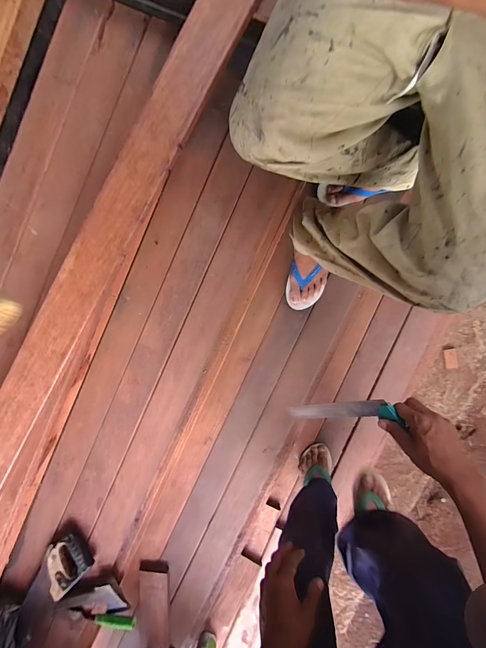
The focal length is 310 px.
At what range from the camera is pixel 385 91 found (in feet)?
1.361

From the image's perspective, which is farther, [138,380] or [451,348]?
[451,348]

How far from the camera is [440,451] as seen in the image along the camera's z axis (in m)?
0.452

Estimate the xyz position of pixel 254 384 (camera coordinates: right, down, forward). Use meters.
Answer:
(0.033, 0.169, 0.884)

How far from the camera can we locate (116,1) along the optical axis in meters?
0.583

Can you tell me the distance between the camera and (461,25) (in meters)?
0.325

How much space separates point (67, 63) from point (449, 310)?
33.49 inches

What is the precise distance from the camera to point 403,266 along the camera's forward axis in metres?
0.418

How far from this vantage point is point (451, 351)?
1.030m

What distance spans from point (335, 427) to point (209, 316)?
1.778ft

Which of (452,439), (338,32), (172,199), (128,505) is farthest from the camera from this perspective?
(128,505)

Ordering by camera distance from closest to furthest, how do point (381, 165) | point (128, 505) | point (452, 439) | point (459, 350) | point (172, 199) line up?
point (452, 439) → point (381, 165) → point (172, 199) → point (128, 505) → point (459, 350)

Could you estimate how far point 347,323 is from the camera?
852 millimetres

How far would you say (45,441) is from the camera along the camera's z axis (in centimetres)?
76.4

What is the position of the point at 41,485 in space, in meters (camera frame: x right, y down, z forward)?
(-0.534, 0.424, 0.857)

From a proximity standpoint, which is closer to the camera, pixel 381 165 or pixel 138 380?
pixel 381 165

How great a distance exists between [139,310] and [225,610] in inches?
39.71

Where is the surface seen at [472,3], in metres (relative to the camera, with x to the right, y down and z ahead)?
(0.243, -0.339, 0.297)

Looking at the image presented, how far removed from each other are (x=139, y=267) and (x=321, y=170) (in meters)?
0.484

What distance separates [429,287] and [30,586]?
4.051 ft

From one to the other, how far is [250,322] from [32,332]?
0.504 metres

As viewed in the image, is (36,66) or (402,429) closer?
(402,429)

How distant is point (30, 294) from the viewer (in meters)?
0.696
